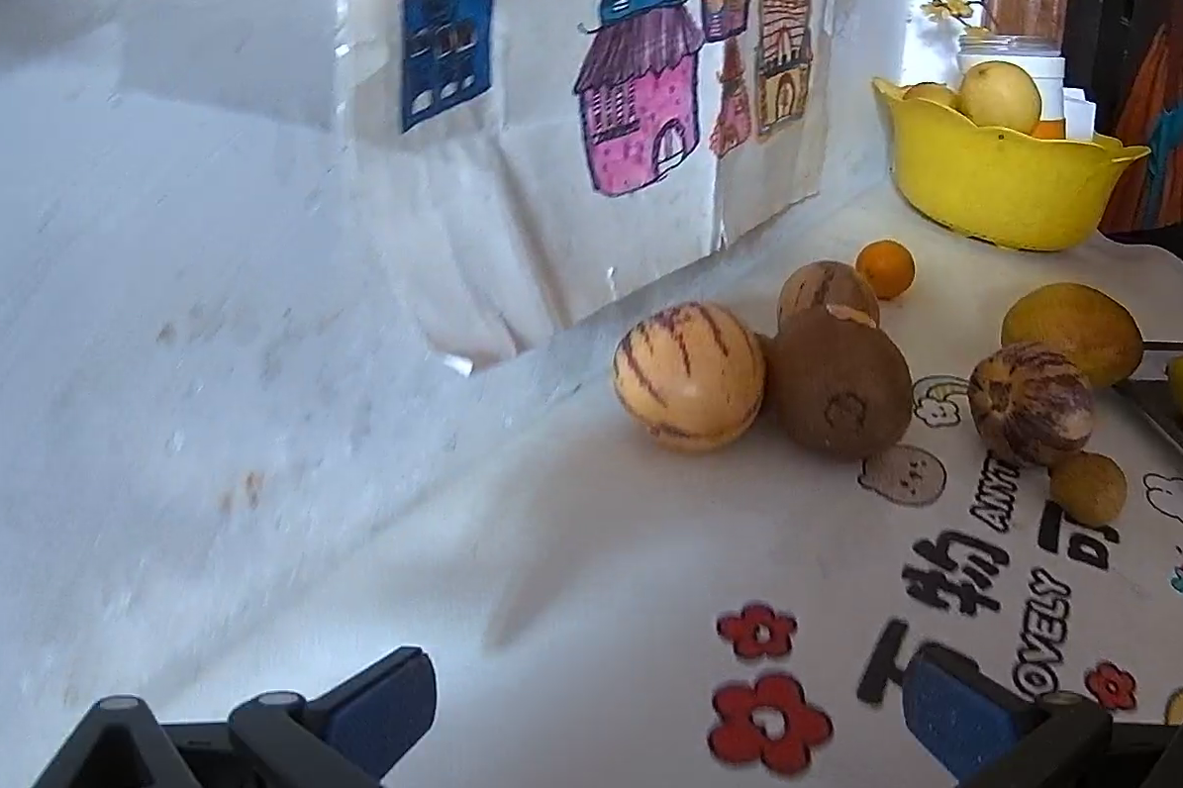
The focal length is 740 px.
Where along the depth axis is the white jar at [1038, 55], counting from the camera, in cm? 40.6
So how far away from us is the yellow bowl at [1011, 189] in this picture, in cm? 43.6
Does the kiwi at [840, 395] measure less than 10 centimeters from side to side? Yep
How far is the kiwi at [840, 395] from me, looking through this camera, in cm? 23.8
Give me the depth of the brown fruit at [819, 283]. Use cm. 31.2
